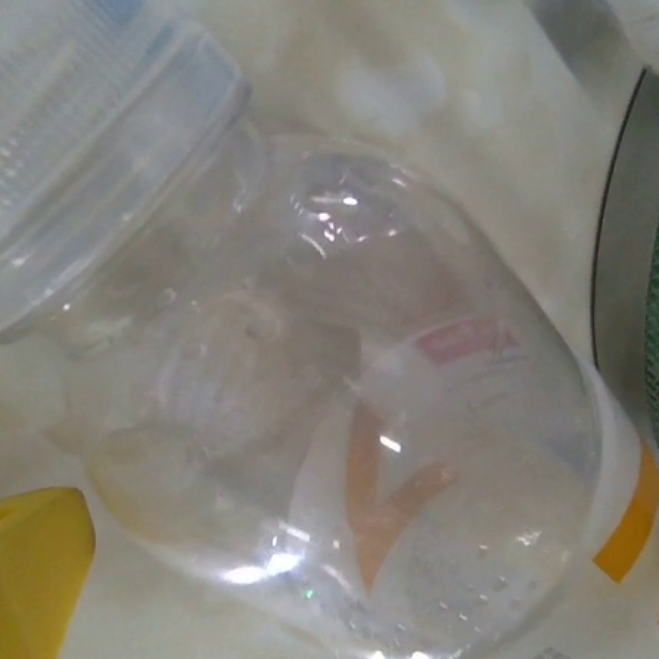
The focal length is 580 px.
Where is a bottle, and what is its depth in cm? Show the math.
Pixel: (347, 429)
Endpoints: (86, 464), (428, 179)
Size in the image = √((428 - 86)² + (464 - 179)²) = 445 px
True size ≈ 9.0 cm
Depth = focal length · true size / size in the image = 580 · 9.0 / 445 = 11.7 cm
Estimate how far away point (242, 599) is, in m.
0.133
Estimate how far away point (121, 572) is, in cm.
11.7
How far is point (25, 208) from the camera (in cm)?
9.2
